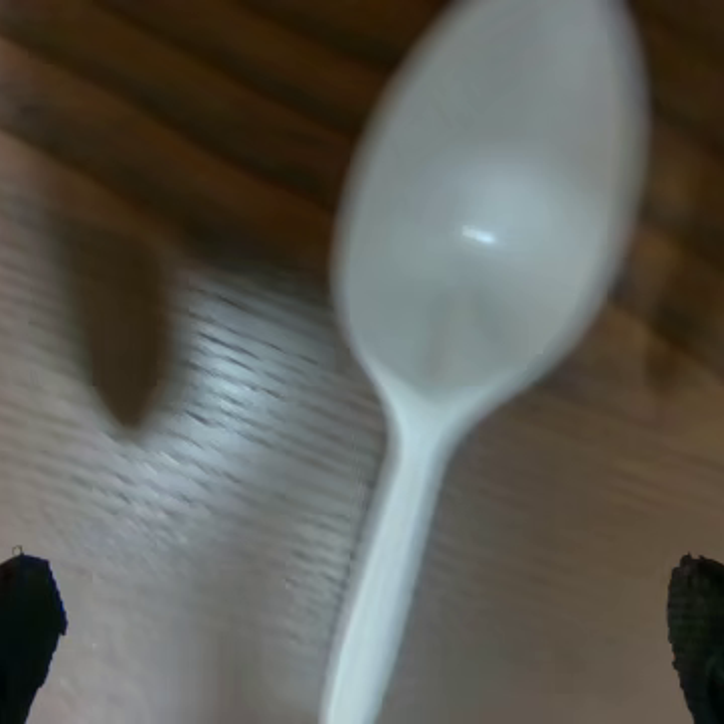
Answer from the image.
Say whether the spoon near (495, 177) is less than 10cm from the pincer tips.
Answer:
Yes
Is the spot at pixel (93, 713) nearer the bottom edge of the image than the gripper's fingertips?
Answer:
Yes
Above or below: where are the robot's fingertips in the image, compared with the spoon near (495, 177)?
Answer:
Below
